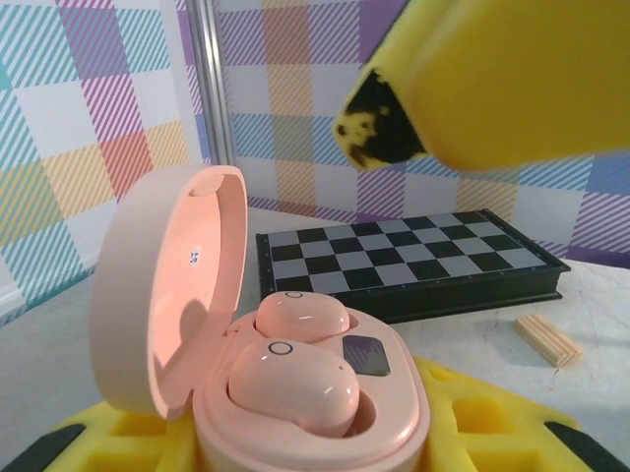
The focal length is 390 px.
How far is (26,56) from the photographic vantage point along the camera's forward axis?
0.47 m

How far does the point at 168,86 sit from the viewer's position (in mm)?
674

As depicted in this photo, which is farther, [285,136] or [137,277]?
[285,136]

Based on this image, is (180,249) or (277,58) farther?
(277,58)

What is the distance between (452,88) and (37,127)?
0.59 metres

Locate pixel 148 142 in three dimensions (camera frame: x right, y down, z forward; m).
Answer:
(-0.274, -0.162, 0.653)

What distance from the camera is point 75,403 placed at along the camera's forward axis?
0.36 meters

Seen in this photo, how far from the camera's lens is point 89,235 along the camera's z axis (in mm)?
581

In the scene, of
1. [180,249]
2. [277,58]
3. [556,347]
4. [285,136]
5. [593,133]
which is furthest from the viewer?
[285,136]

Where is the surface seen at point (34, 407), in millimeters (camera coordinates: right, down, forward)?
(-254, 158, 354)

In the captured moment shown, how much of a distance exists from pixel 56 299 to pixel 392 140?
1.810ft

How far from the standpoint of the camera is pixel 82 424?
59mm

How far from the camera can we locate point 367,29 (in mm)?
595

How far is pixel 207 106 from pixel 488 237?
1.842 feet

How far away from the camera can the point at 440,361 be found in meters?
0.38

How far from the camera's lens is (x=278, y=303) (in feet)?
0.27

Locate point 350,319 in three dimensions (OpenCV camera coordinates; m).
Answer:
(0.010, 0.019, 0.089)

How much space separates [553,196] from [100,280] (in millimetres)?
663

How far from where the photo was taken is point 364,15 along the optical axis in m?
0.59

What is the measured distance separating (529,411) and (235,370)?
48mm

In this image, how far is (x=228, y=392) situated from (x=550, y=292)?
1.652 ft

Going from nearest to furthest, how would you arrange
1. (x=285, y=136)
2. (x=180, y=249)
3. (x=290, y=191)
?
(x=180, y=249)
(x=285, y=136)
(x=290, y=191)

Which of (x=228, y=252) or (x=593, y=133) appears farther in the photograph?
(x=228, y=252)
